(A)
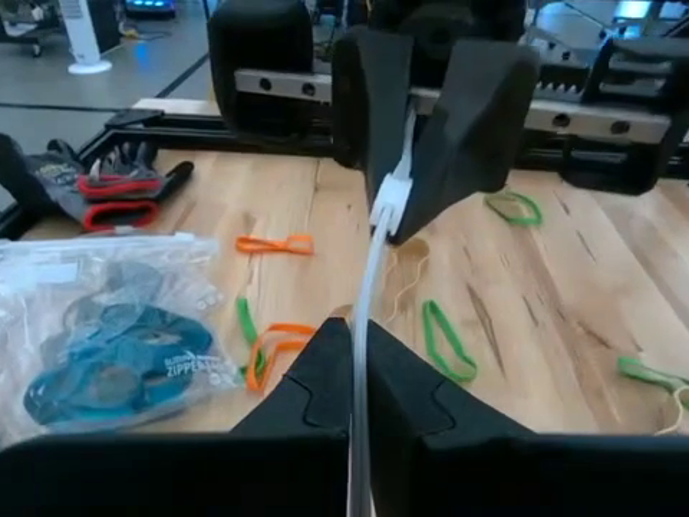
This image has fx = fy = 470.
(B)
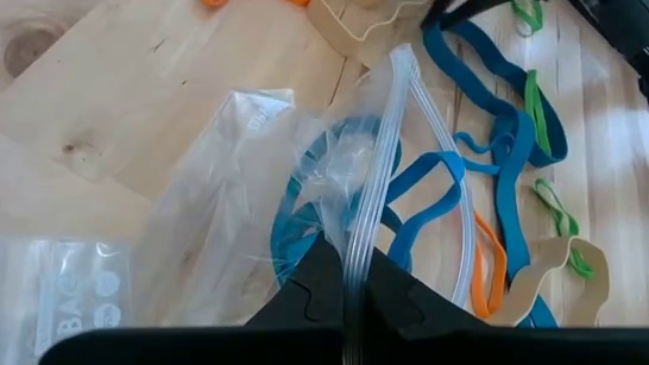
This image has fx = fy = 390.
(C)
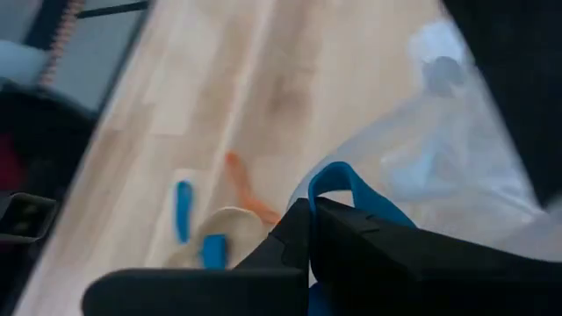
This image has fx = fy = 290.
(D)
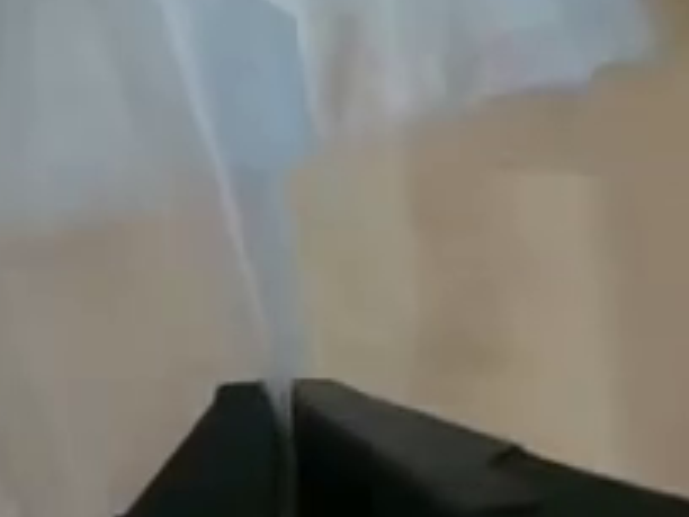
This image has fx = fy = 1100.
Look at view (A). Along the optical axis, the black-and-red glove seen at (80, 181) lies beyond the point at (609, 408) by 93 millimeters.
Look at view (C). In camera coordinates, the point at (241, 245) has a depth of 232 millimeters.
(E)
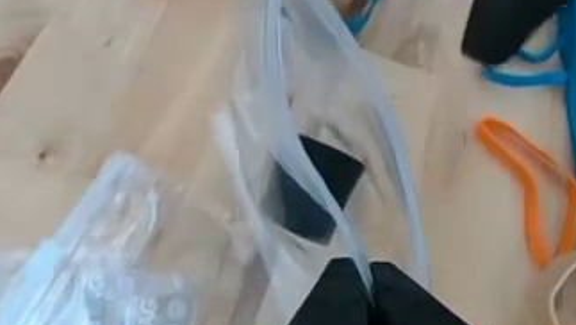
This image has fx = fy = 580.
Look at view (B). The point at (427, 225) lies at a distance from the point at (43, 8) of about 207 millimeters.
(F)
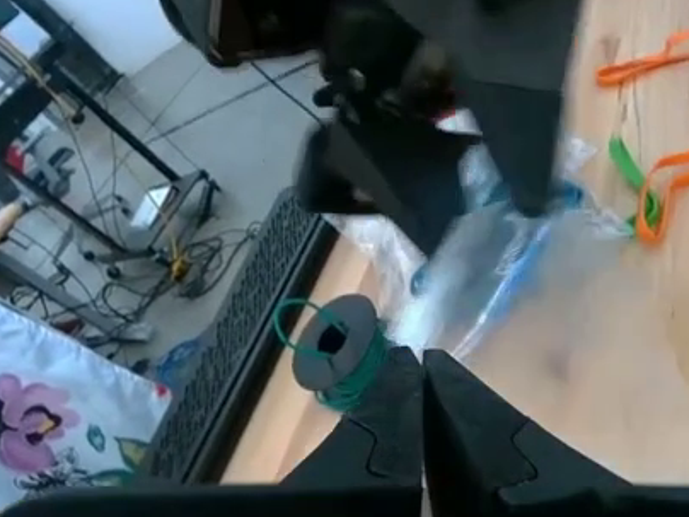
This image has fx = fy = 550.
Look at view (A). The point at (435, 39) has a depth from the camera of 185 millimeters.
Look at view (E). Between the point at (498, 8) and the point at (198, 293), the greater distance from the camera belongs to the point at (198, 293).
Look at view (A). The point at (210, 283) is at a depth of 385 millimeters.
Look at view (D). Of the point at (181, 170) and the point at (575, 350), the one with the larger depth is the point at (575, 350).
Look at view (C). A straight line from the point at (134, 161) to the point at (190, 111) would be 81 millimeters long.
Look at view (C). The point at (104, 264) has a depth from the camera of 271 millimeters.
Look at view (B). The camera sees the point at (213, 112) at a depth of 172 millimeters.
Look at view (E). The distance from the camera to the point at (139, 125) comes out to 248 millimeters.
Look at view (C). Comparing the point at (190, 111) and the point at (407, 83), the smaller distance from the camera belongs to the point at (407, 83).
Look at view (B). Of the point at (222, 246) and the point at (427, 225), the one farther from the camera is the point at (427, 225).
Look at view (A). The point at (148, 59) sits 3412 millimeters from the camera.
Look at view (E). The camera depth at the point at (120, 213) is 229 millimeters.
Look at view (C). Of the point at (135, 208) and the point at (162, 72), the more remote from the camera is the point at (162, 72).
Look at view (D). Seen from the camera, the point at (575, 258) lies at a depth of 239 millimeters.
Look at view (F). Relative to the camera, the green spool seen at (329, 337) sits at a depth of 355 millimeters.
